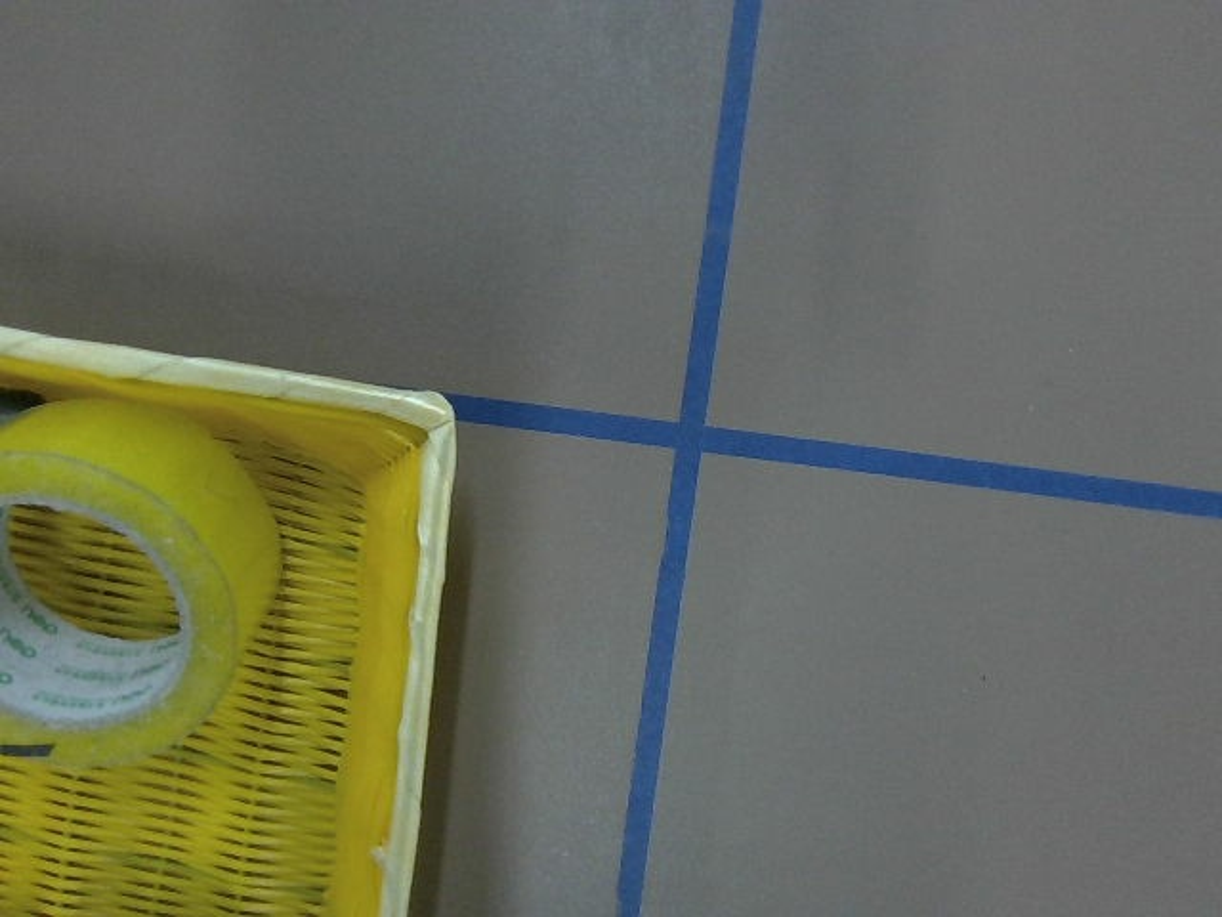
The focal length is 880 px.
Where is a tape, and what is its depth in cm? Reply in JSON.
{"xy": [86, 698], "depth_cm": 29.7}
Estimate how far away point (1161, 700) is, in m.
0.346
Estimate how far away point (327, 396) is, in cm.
26.7
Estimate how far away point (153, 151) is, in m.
0.336
